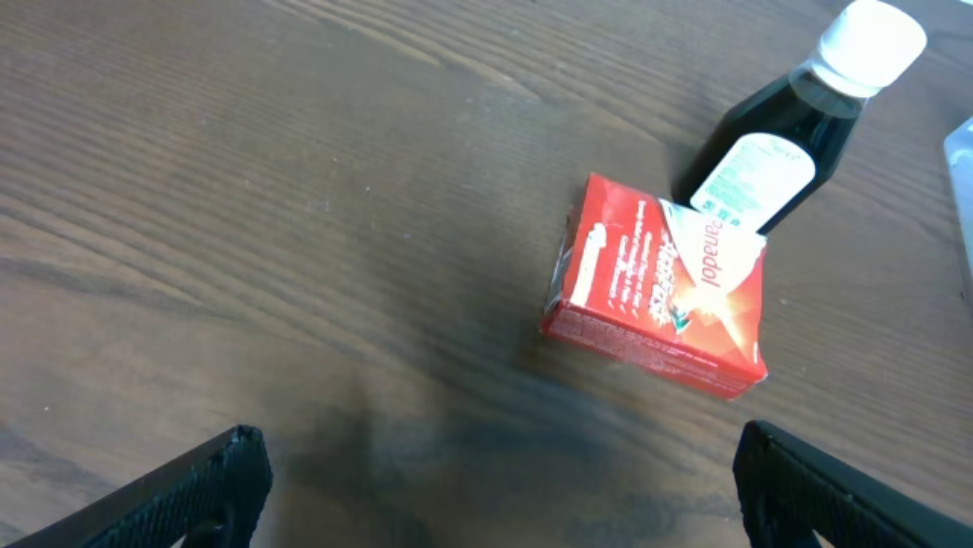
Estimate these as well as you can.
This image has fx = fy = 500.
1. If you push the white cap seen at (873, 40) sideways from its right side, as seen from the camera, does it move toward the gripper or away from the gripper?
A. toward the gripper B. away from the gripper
A
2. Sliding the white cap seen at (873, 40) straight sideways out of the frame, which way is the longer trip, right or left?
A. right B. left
B
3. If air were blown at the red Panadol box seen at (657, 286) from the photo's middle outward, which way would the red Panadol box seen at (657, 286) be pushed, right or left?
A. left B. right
B
